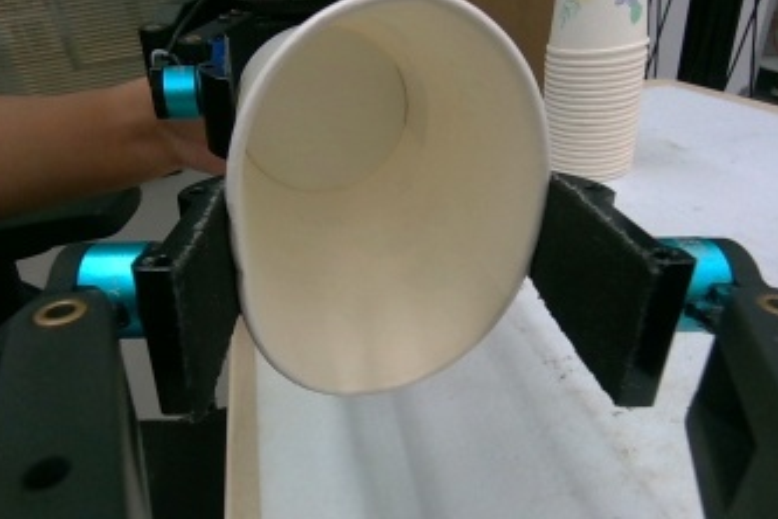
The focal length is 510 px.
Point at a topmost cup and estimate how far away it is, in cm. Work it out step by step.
Position in the image: (599, 8)
Edge pixels: (557, 3), (645, 3)
Apparent size = 645 - 557 = 88 px
True size ≈ 5.9 cm
Depth = focal length * true size / apparent size = 510 * 5.9 / 88 = 34.2 cm
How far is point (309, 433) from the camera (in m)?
0.228
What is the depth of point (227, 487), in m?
0.211
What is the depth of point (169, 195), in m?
2.191
